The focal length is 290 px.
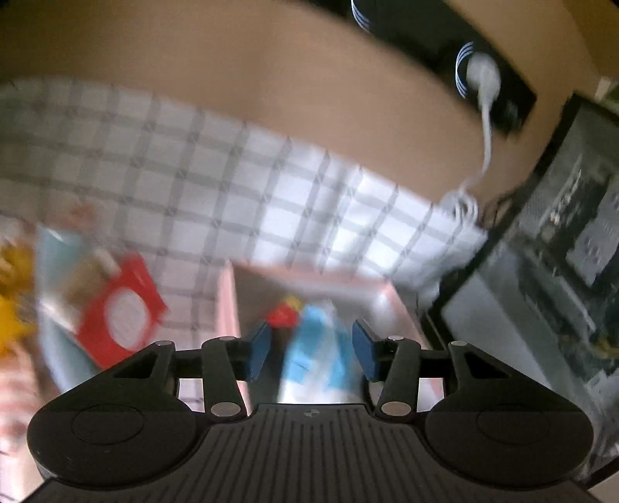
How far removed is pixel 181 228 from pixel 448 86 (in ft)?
1.082

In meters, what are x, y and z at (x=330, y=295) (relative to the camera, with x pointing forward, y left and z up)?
(0.321, -0.021, -0.046)

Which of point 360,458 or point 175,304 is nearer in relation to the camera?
point 360,458

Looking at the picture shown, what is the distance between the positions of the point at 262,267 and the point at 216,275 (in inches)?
2.20

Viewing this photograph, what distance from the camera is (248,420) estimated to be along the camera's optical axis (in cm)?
5.7

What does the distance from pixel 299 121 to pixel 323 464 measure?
0.290m

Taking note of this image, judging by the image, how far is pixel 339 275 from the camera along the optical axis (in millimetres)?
321

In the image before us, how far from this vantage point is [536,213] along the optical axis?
286 millimetres

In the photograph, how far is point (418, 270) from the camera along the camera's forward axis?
38.0 cm

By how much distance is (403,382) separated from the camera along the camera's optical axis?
0.070m

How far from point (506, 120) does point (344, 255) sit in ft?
0.984

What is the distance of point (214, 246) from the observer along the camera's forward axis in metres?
0.285

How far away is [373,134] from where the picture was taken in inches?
11.67

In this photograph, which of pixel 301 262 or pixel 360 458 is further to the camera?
pixel 301 262

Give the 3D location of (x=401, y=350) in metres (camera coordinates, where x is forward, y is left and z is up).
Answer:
(0.088, -0.029, -0.031)

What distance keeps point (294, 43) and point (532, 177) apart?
1.091ft

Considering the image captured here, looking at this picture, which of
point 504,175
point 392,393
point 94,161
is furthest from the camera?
point 504,175

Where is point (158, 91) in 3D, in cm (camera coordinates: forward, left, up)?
(21.7, 14.8, 15.8)

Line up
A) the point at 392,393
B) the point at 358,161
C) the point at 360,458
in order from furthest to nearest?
the point at 358,161 > the point at 392,393 > the point at 360,458

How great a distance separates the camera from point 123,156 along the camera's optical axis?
0.728 ft

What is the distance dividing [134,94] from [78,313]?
0.206m

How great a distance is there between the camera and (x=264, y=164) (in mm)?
288

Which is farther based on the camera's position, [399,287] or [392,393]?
[399,287]
